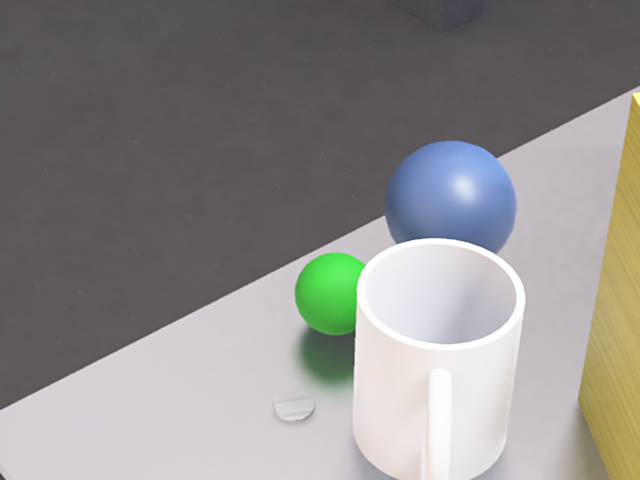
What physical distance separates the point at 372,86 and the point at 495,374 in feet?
5.903

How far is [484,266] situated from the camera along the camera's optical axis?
61.0 centimetres

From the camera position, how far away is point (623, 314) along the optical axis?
580 mm

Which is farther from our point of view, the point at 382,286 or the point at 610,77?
the point at 610,77

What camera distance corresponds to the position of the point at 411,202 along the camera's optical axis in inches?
26.98

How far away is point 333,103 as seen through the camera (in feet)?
7.588

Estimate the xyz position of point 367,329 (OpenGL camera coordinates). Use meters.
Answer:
(0.020, -0.037, -0.579)

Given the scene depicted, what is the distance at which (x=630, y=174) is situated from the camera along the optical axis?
21.91 inches

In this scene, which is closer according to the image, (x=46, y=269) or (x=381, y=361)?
(x=381, y=361)

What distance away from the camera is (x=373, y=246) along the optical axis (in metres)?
0.738

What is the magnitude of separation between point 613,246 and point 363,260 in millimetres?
176

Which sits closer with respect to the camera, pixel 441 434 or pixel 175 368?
pixel 441 434

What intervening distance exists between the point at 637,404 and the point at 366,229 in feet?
0.712

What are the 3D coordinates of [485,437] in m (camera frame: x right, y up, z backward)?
(0.071, -0.085, -0.604)

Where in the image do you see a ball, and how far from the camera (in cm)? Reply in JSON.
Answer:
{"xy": [451, 197], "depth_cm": 67.8}

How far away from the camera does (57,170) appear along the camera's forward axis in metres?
2.164

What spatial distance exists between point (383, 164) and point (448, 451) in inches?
64.76

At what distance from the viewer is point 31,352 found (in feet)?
6.086
